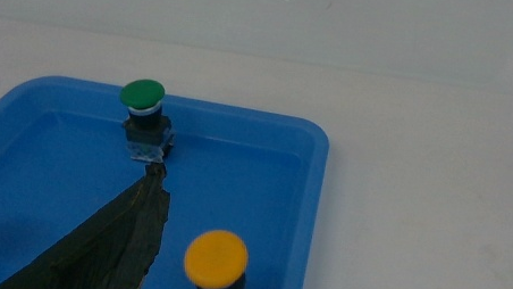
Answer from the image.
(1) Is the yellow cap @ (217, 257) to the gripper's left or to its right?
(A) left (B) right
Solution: (A)
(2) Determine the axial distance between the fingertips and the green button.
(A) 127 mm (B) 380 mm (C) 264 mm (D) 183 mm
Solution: (C)
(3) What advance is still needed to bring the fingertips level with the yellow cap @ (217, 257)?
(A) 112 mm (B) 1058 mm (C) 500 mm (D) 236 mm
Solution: (A)
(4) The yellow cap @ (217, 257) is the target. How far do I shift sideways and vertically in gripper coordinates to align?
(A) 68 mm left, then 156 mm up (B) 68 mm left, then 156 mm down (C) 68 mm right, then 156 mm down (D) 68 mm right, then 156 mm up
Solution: (B)
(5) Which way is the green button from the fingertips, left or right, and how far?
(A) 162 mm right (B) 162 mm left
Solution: (B)
